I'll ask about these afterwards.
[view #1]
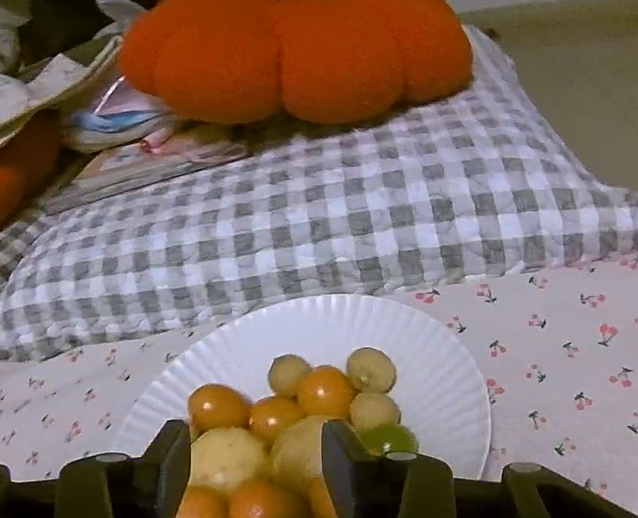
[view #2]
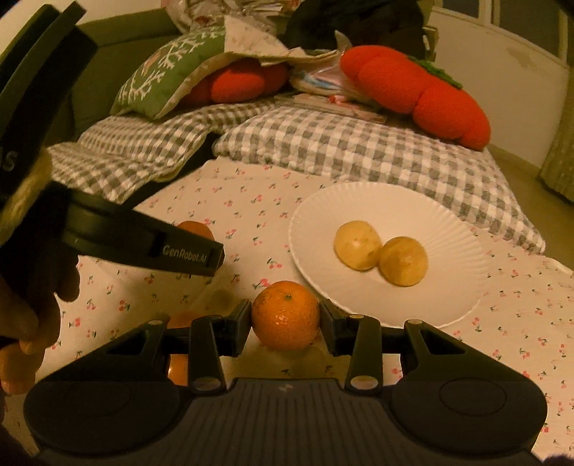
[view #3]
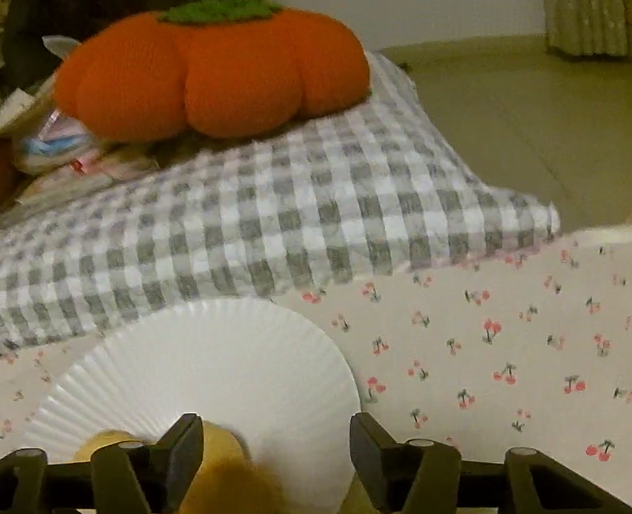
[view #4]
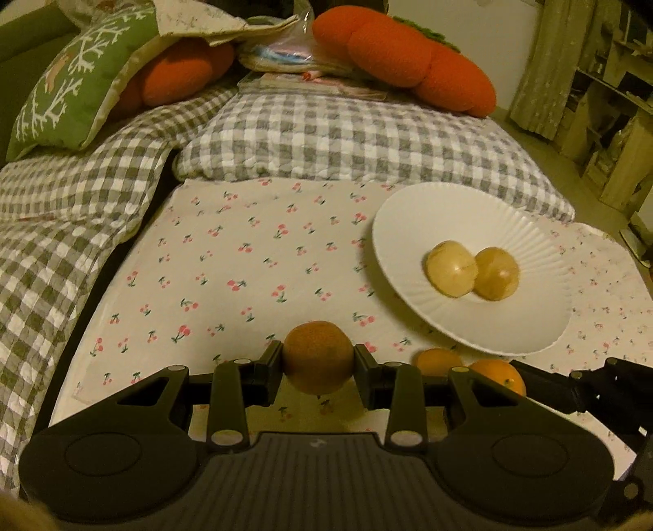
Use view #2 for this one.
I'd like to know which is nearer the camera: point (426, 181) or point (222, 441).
Point (222, 441).

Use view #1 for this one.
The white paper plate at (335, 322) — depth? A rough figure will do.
348 millimetres.

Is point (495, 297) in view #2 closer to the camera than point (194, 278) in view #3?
Yes.

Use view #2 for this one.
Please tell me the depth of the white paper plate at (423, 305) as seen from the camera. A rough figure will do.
207 millimetres.

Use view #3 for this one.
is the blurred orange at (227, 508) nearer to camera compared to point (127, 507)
No.

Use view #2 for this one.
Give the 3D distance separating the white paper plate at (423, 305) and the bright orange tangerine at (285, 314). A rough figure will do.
150 millimetres.

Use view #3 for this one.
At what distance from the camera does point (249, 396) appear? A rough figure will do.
264 millimetres.

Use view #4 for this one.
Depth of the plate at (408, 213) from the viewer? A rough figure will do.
283 millimetres.

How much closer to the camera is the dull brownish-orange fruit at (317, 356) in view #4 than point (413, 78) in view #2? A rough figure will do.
242 millimetres.

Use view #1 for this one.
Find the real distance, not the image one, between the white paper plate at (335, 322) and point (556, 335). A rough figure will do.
142 millimetres.

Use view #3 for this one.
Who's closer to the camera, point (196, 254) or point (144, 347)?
Point (144, 347).

